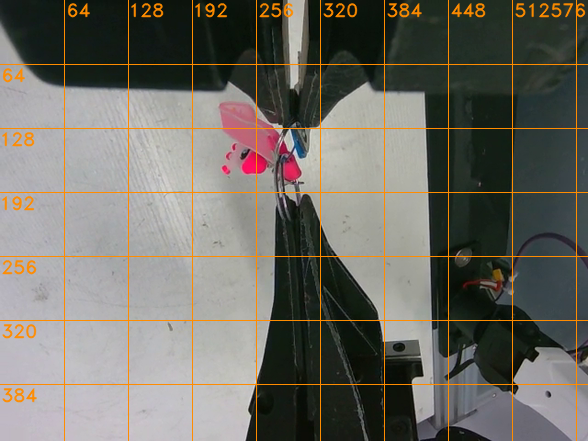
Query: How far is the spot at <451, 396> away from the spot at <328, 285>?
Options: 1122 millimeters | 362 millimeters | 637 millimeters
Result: 637 millimeters
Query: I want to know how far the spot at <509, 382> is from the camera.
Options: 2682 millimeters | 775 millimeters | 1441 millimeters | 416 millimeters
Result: 416 millimeters
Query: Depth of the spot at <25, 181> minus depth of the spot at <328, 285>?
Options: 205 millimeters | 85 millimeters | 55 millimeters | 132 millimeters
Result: 132 millimeters
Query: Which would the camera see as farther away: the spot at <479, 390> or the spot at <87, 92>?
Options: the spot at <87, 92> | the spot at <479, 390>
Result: the spot at <479, 390>
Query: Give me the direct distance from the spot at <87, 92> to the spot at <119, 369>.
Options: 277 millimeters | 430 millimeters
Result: 277 millimeters
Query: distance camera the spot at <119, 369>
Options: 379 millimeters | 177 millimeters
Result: 379 millimeters
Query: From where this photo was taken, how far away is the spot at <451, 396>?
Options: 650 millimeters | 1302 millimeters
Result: 650 millimeters
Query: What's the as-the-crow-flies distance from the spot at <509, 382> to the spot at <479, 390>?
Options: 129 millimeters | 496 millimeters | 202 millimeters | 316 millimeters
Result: 316 millimeters
